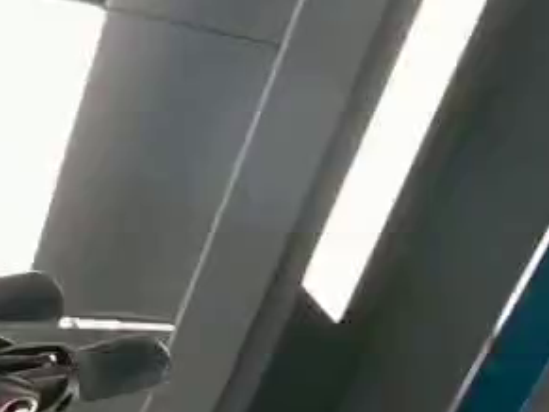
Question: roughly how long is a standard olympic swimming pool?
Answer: an olympic swimming pool is 50 metres long.

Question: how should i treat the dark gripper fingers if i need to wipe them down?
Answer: power off first, then wipe gently

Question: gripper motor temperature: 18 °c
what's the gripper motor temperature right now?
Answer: 18 °c

Question: Camera distance of the spot at pixel (129, 125) (metres)? Answer in JSON.
Answer: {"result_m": 2.56}

Question: Estimate the camera's range to the spot located at (232, 97). Use metres. Answer in JSON.
Answer: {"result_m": 2.66}

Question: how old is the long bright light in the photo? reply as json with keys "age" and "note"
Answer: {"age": null, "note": "can't tell its age from a photo"}

Question: Give me the depth of the spot at pixel (193, 250). Use metres. Answer in JSON.
Answer: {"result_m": 2.87}

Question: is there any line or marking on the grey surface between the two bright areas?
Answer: yes, a thin pale line runs diagonally across it.

